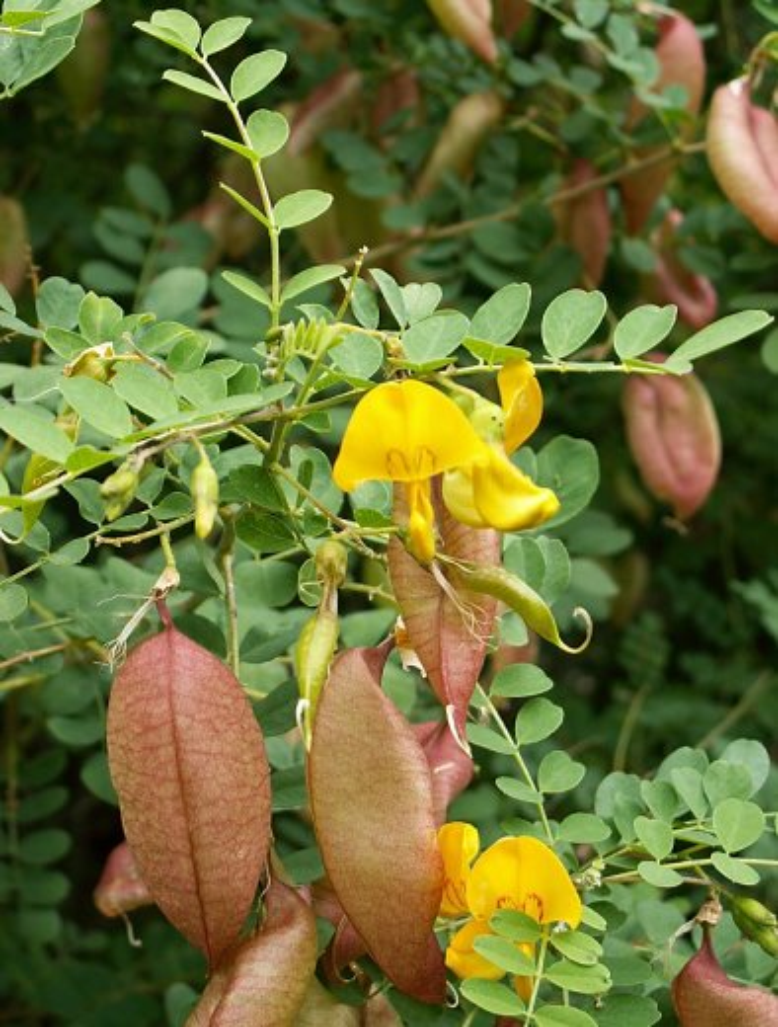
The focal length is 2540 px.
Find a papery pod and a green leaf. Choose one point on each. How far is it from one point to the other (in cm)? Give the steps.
Papery pod: at (190, 787), depth ≈ 39.0 cm
Green leaf: at (717, 336), depth ≈ 42.1 cm
Offset across the image ≈ 11.1 cm
Depth offset = 42.1 - 39.0 = 3.1 cm
Total distance = √(offset across the image² + depth offset²) = √(11.1² + 3.1²) = 11.5 cm
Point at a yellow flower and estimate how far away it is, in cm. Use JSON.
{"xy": [405, 449], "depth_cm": 38.8}
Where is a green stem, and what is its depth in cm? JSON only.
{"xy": [516, 757], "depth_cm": 44.1}
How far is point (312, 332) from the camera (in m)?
0.40
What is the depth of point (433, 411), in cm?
38.4
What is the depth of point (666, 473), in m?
0.64
